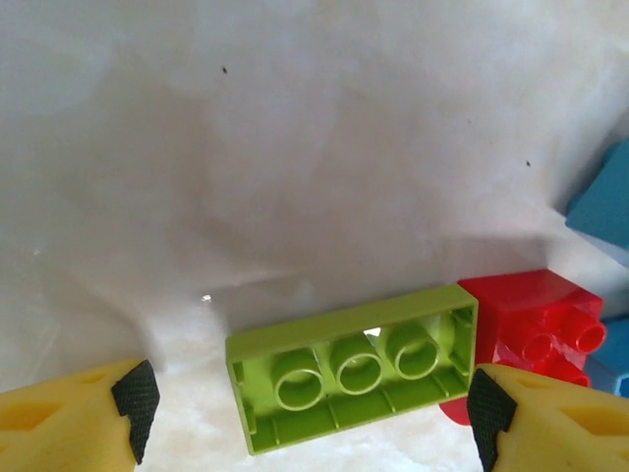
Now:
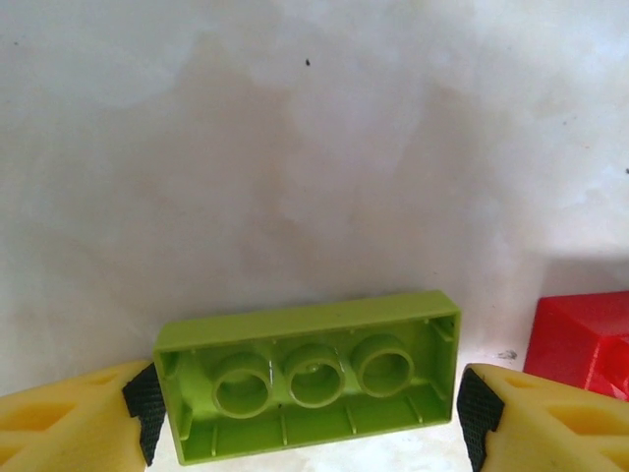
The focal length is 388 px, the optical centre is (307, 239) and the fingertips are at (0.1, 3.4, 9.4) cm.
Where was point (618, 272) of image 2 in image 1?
[523, 252]
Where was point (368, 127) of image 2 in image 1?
[286, 130]
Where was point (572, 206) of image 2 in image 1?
[481, 196]
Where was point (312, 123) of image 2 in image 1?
[232, 127]
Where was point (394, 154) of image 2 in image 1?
[314, 155]
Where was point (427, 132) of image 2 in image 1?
[343, 133]
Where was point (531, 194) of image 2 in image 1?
[444, 186]
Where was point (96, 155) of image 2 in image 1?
[23, 162]
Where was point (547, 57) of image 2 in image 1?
[448, 62]
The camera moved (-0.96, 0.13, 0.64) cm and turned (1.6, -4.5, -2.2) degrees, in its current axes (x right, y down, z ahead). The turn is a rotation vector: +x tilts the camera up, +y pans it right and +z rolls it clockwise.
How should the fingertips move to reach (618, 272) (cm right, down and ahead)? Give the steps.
In image 1: (523, 252)
Lens distortion: small
Without the rotation = (523, 252) rotated by (-1.6, 4.5, 2.2) degrees = (564, 273)
Shift in x = 564 - 618 = -54 px
Pixels from centre = 564 - 307 = 257 px
Depth = (focal length * move right - pixels from centre * move ahead) / shift = (388 * (-0.96) - 257 * 0.64) / (-54) = (-372.48 - 164.48) / (-54) = -536.96 / (-54) = 9.9 cm
Right of the camera: about 8.1 cm
Down from the camera: about 0.9 cm
From the fingertips = (right, down, depth) - fingertips = (8.1, 0.9, 9.9) - (0.1, 3.4, 9.4) = (8.0, -2.5, 0.5) cm
Would the fingertips close on that exact spot? no
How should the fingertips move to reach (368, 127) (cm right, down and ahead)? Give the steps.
In image 1: (286, 130)
Lens distortion: small
Without the rotation = (286, 130) rotated by (-1.6, 4.5, 2.2) degrees = (320, 142)
Shift in x = 320 - 368 = -48 px
Pixels from centre = 320 - 307 = 13 px
Depth = (focal length * move right - pixels from centre * move ahead) / shift = (388 * (-0.96) - 13 * 0.64) / (-48) = (-372.48 - 8.32) / (-48) = -380.8 / (-48) = 7.9 cm
Right of the camera = (x - centre x) * depth / focal length = (368 - 307) * 7.9 / 388 = 1.2 cm
Down from the camera = (y - centre y) * depth / focal length = (127 - 239) * 7.9 / 388 = -2.3 cm
From the fingertips = (right, down, depth) - fingertips = (1.2, -2.3, 7.9) - (0.1, 3.4, 9.4) = (1.1, -5.7, -1.5) cm
Would the fingertips close on that exact spot? no
